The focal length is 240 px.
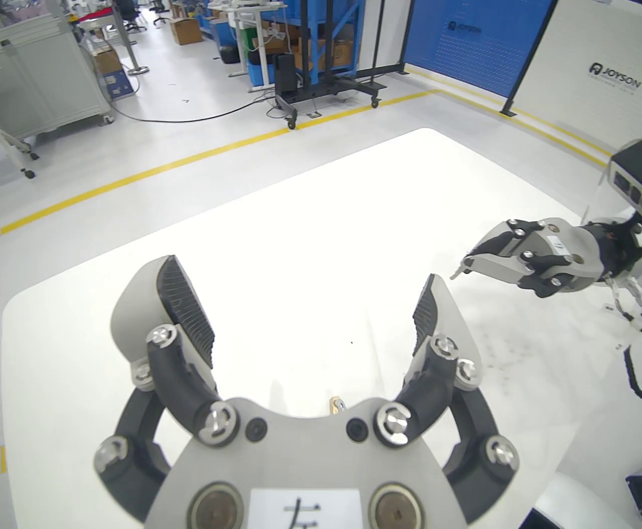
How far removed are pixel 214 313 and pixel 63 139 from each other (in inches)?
118.48

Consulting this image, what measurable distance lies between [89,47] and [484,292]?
12.703ft

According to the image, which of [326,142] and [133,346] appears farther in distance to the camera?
[326,142]

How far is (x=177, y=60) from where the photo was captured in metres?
3.467

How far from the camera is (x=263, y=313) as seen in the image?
1.098 feet

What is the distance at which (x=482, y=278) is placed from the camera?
37.7cm

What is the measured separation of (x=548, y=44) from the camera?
1799mm

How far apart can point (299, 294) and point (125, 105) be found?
340.9 centimetres

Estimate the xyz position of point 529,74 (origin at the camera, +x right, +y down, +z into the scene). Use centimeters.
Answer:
(207.9, -181.3, 204.3)

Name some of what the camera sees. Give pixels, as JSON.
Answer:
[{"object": "key", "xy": [457, 272]}]

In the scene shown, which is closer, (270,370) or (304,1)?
(270,370)

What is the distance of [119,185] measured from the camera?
163.0cm

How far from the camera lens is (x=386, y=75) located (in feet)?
9.574

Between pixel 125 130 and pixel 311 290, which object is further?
pixel 125 130

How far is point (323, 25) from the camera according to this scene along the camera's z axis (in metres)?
2.378

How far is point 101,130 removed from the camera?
2100mm

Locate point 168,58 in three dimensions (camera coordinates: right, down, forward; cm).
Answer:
(-229.3, -330.6, 357.6)

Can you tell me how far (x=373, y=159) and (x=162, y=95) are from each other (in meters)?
3.223
